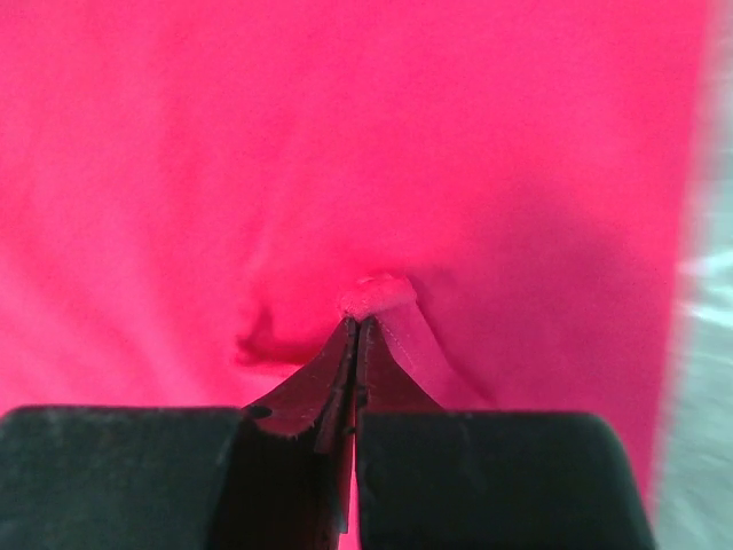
[request] If you stretched a string from point (391, 109) straight to point (338, 70), how long would it be, in centimeters?
[reply] It comes to 1.9 cm.
[request] How far back from the lens is point (16, 237), in centimeters?
[reply] About 17.0 cm from the camera.
[request] Is point (391, 109) farther from the camera than point (337, 526), or is it the other way around?
[reply] Point (391, 109) is deeper.
